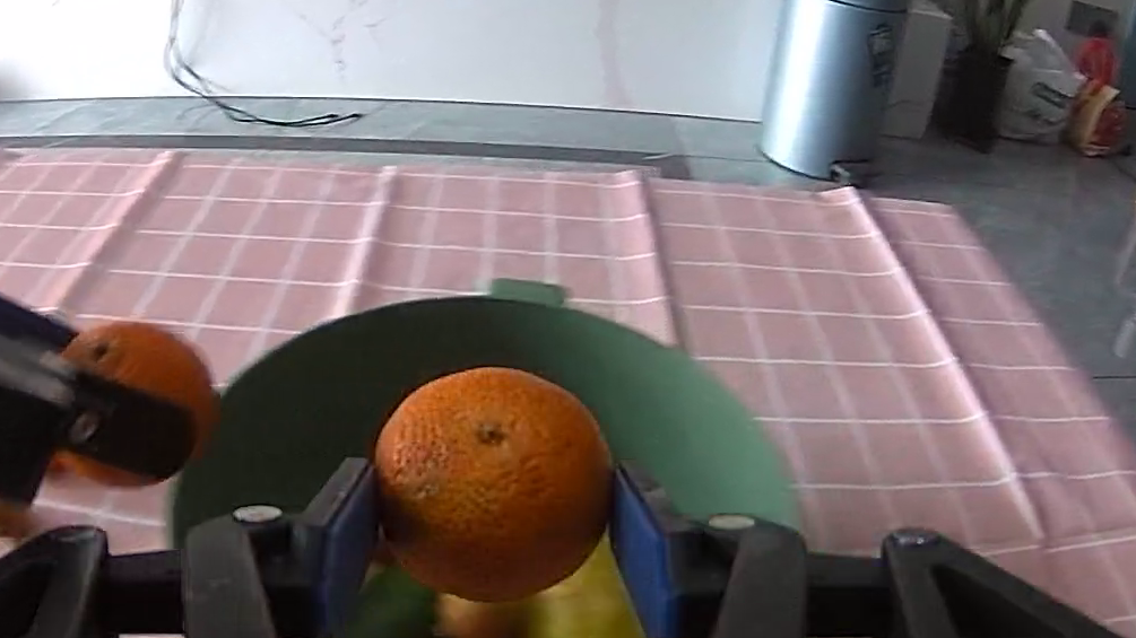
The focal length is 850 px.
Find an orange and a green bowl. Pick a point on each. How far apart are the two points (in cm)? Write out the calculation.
Orange: at (494, 464), depth ≈ 12.8 cm
Green bowl: at (312, 408), depth ≈ 31.1 cm
Offset in the image plane ≈ 7.2 cm
Depth offset = 31.1 - 12.8 = 18.3 cm
Distance = √(offset in the image plane² + depth offset²) = √(7.2² + 18.3²) = 19.7 cm
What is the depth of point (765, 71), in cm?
169.7
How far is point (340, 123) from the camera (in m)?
1.650
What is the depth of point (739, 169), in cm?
156.3
